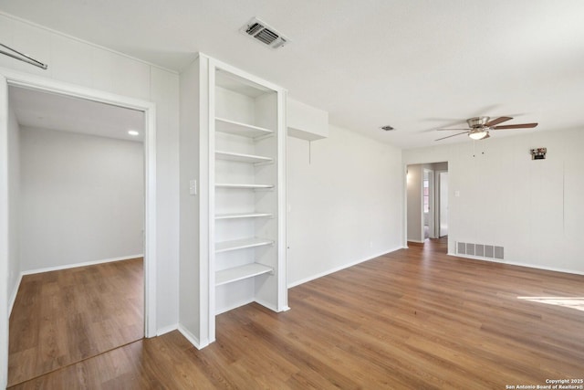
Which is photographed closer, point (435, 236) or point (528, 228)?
point (528, 228)

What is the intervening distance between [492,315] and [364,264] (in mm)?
2304

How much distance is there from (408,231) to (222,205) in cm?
648

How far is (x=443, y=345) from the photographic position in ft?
7.55

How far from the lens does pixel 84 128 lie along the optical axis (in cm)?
435

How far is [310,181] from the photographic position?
13.4 feet

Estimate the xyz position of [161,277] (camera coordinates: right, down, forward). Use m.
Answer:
(-1.27, 0.80, 2.47)

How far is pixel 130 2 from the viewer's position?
1648 mm

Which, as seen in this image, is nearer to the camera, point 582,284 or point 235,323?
point 235,323

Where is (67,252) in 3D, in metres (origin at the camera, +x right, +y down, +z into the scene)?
(-4.00, 1.02, 4.54)

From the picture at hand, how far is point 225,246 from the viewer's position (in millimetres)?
2709

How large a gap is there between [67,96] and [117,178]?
3474 millimetres

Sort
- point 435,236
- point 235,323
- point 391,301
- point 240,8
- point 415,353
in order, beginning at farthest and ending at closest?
1. point 435,236
2. point 391,301
3. point 235,323
4. point 415,353
5. point 240,8

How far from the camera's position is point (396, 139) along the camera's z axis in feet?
18.1

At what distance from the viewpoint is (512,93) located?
306cm

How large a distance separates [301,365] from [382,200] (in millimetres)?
4564

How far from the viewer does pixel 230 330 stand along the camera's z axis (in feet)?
8.45

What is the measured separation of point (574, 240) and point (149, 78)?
698cm

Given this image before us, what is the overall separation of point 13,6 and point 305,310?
11.6 ft

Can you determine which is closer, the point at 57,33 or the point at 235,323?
the point at 57,33

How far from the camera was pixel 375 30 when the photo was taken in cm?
192

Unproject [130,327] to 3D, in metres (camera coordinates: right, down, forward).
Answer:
(-1.64, 1.34, 2.60)

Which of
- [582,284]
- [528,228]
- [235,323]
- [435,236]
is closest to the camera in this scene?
[235,323]
